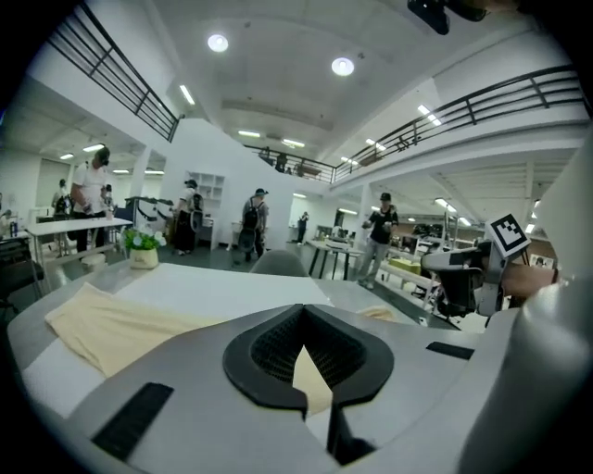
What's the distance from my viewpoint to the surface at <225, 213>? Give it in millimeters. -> Roughly 3454 mm.
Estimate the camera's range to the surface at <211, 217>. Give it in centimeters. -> Roughly 334.6 cm.
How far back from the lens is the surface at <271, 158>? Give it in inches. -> Roughly 209.5 in.
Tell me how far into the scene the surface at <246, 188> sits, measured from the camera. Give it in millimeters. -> Roughly 3548 mm.
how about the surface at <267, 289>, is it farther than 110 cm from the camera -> No.
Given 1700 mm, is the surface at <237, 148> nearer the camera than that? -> No.
